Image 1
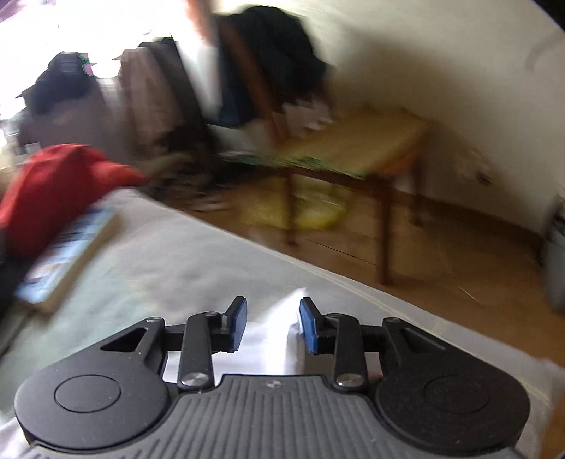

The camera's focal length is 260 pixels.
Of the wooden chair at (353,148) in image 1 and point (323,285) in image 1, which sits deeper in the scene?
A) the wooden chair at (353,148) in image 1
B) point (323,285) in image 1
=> A
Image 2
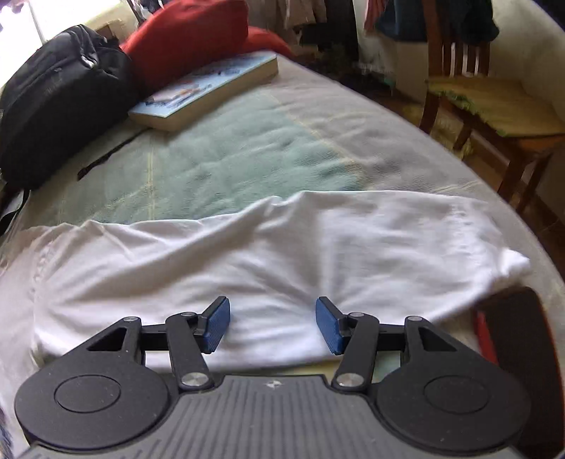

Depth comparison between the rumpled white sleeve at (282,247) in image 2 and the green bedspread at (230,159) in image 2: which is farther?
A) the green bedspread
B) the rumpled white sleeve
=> A
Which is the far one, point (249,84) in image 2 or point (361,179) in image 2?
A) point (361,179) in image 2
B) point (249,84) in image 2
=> B
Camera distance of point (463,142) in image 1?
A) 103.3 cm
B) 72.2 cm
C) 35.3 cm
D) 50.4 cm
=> B
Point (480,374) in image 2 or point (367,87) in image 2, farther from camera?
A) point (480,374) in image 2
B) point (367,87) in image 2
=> B
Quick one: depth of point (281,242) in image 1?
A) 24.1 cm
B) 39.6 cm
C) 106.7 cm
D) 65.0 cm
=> C
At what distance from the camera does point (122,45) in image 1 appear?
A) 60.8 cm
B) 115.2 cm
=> B
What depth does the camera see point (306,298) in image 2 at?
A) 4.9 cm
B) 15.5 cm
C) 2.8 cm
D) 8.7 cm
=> B
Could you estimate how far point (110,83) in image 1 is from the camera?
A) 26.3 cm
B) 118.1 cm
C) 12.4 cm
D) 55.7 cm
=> B
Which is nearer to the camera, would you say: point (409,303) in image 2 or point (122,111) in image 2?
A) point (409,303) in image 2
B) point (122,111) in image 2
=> A
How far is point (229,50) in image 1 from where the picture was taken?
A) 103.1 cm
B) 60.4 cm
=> B
